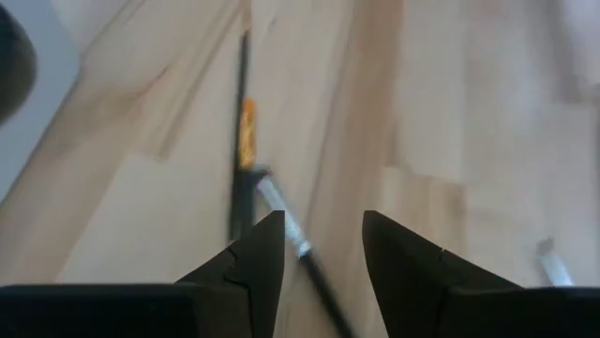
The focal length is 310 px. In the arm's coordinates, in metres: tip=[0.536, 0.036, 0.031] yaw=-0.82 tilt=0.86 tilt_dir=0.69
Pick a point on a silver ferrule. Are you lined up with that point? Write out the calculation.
Silver ferrule: pixel (292, 228)
Where the gripper would land if lowered straight down: (318, 251)
Gap right in the picture ≈ -0.012 m
Gap up in the picture ≈ 0.010 m
Picture right, in the arm's axes = (cos(yaw), sin(yaw)) = (cos(-0.82), sin(-0.82)) = (0.682, -0.731)
Picture up, in the arm's axes = (-sin(yaw), cos(yaw)) = (0.731, 0.682)
Move = gap right * picture right + gap up * picture up = -0.012 * (0.682, -0.731) + 0.010 * (0.731, 0.682) = (-0.001, 0.016) m
Goal = tip + move = (0.536, 0.036) + (-0.001, 0.016) = (0.535, 0.052) m
Distance to move = sqrt((-0.001)^2 + 0.016^2) = 0.016 m
Lined up (within 0.02 m)? 0.016 < 0.02, so yes
